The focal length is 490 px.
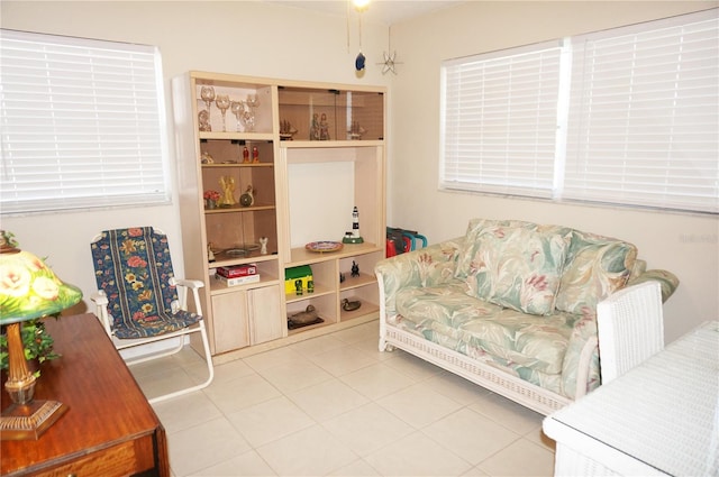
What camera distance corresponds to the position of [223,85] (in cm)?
344

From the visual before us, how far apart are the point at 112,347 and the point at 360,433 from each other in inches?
51.5

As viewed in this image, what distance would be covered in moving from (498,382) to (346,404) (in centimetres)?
89

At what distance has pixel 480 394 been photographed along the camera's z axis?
2957 millimetres

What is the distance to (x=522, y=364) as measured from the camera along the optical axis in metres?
2.62

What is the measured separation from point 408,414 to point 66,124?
9.02ft

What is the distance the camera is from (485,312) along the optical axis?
117 inches

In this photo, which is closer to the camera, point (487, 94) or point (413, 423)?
point (413, 423)

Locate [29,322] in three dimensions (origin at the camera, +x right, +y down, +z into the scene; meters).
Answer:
(-1.20, 0.31, 1.77)

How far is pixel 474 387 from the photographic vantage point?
3.04 metres

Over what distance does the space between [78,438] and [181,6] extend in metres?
3.00

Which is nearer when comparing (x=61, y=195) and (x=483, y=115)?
(x=61, y=195)

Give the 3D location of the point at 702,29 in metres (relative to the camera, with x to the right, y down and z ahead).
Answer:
(1.84, -1.12, 2.60)

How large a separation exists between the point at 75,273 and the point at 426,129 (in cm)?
293

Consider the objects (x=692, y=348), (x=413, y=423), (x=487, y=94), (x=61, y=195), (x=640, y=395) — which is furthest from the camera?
(x=487, y=94)

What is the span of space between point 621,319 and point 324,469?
147 centimetres

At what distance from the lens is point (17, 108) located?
2902 mm

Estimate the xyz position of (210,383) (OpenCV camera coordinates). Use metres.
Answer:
(-0.95, 0.93, 3.11)

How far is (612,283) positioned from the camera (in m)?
2.70

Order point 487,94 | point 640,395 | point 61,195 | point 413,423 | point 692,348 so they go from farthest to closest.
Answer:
point 487,94 > point 61,195 > point 413,423 > point 692,348 > point 640,395

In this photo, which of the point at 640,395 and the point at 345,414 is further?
the point at 345,414

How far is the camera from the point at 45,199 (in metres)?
3.07

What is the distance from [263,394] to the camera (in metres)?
2.98
